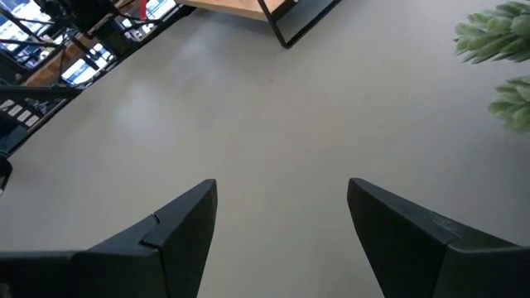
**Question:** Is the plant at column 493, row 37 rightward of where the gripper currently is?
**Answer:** Yep

